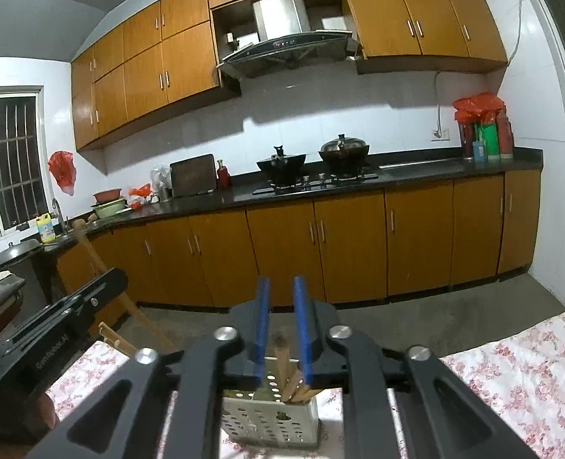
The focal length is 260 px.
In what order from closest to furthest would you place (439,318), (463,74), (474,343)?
1. (474,343)
2. (439,318)
3. (463,74)

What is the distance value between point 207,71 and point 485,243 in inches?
81.40

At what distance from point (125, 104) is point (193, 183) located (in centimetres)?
88.6

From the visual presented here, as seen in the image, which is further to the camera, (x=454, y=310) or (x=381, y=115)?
(x=381, y=115)

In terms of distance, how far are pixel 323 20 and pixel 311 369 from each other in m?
2.174

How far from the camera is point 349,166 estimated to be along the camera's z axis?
1.482 metres

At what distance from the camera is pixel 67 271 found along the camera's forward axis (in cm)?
123.4

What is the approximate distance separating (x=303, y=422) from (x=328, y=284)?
1.300m

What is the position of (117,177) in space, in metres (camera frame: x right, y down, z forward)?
(-1.681, -0.521, 2.215)

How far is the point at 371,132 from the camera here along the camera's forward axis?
1693 mm

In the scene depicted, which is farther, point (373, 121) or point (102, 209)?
point (102, 209)

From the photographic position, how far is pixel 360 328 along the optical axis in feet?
4.392

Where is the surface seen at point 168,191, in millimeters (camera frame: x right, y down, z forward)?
(-981, -326, 2061)

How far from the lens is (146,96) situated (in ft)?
4.997

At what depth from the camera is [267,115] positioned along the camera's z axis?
5.896 feet

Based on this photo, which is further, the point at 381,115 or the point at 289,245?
the point at 381,115

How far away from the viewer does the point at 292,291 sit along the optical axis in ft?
5.101

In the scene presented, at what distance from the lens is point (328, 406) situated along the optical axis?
0.326 meters

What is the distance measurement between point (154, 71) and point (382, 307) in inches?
88.48

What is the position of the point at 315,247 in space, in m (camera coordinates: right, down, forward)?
(0.184, 0.102, 1.435)

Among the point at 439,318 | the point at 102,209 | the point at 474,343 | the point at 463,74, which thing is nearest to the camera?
the point at 474,343

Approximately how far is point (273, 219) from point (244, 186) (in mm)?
565

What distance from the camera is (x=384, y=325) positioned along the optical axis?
130.5cm
